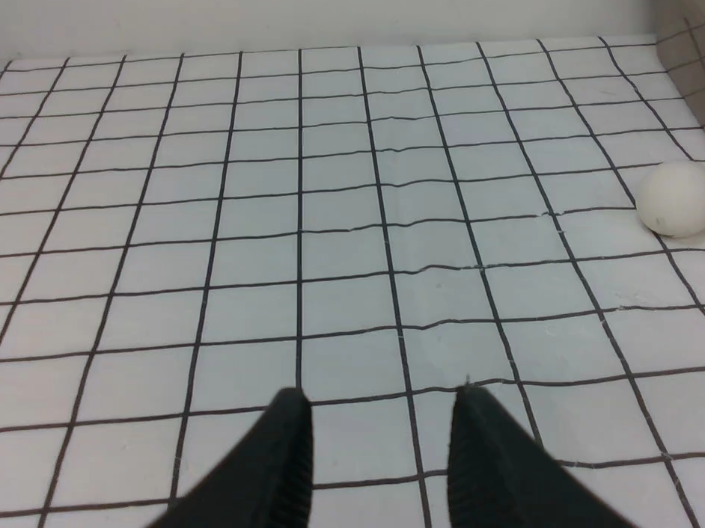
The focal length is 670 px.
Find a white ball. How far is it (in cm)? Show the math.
Position in the image: (679, 192)
Endpoints: (678, 161), (678, 236)
Apparent size = 236 - 161 = 75 px
Real size ≈ 3.9 cm
Distance = focal length · real size / apparent size = 670 · 3.9 / 75 = 34.8 cm
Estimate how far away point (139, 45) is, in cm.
55.9
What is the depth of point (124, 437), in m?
0.281
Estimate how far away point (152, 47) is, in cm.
56.0
